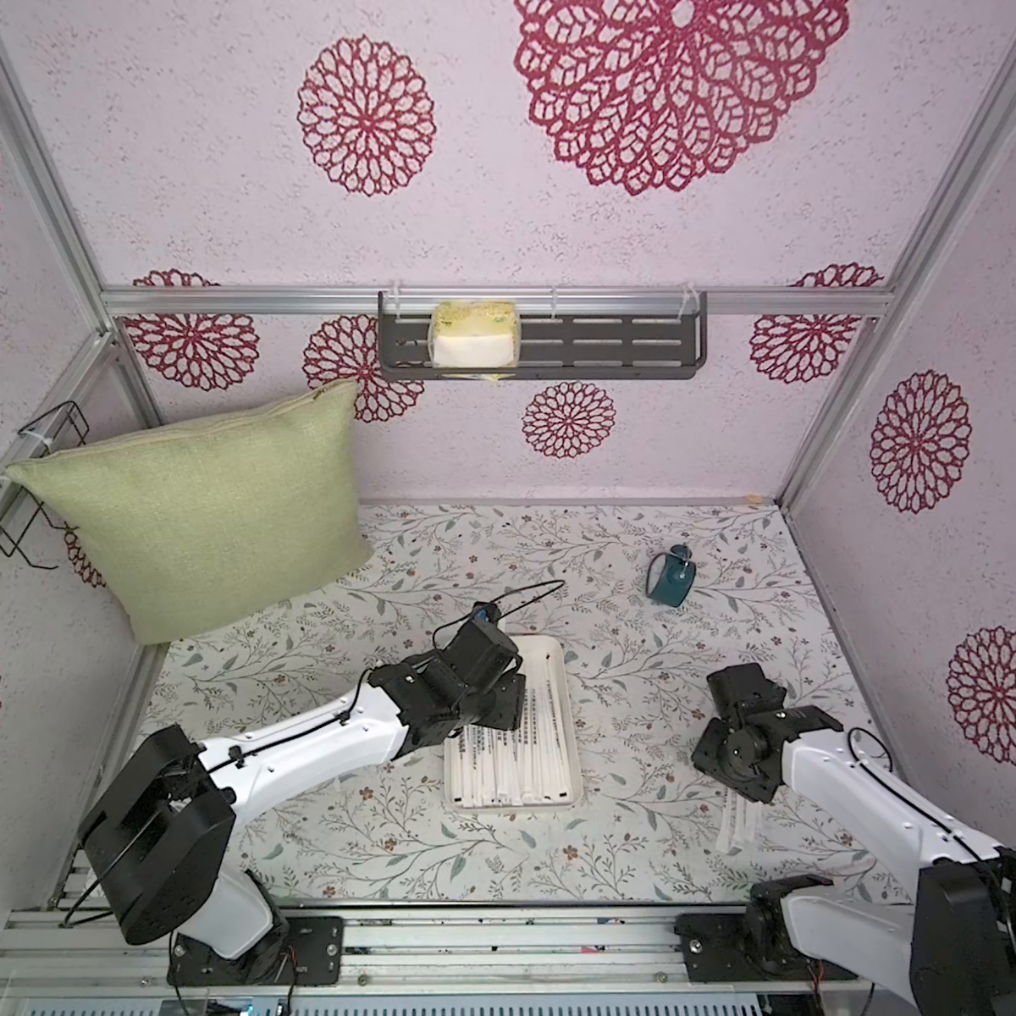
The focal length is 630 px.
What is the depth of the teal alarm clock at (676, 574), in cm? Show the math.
Edges: (667, 603), (686, 544)
Real span ≈ 10.3 cm
Apparent span = √((686 − 667)² + (603 − 544)²) = 62 px
Depth = focal length × real span / apparent span = 630 × 10.3 / 62 = 104.7 cm
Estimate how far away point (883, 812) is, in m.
0.504
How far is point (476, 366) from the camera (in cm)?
92.3
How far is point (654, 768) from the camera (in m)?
0.905
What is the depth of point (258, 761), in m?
0.476
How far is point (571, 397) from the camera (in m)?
1.120
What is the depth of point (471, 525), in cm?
121.2
